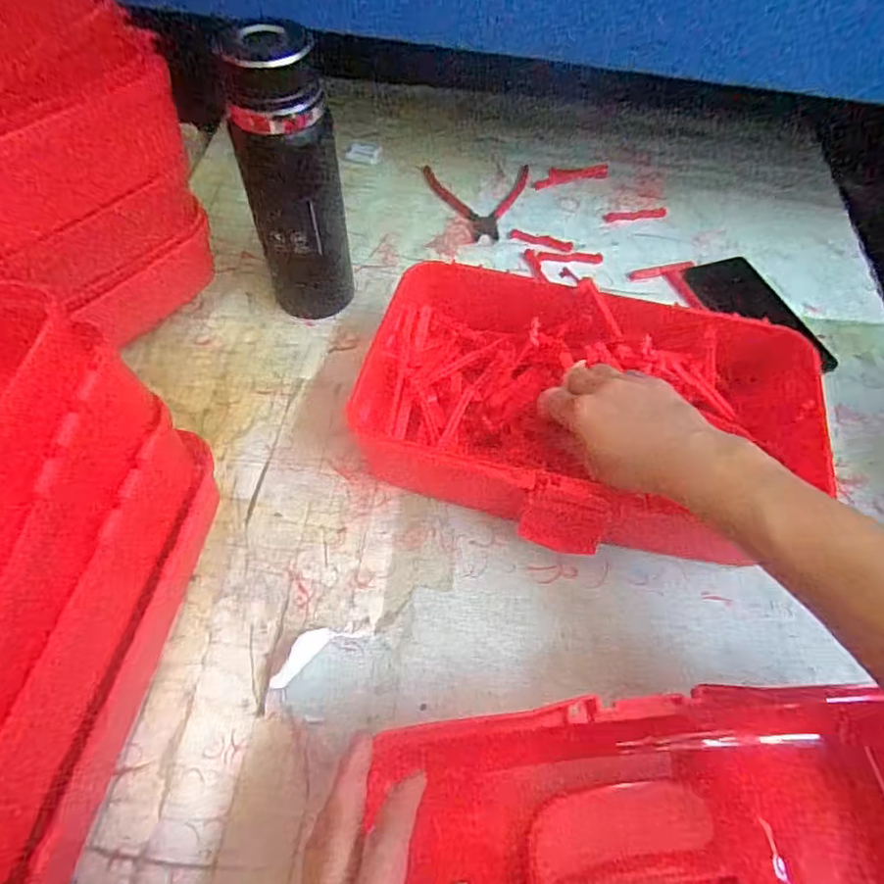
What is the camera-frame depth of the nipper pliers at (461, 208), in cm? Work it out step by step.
Opposite edges: (422, 173), (529, 173)
True size parallel to the image plane ≈ 12.8 cm
Size in the image = 529 − 422 = 107 px
Focal length ≈ 580 px
Distance from the camera = focal length × true size ÷ size in the image = 580 × 12.8 ÷ 107 = 69.4 cm
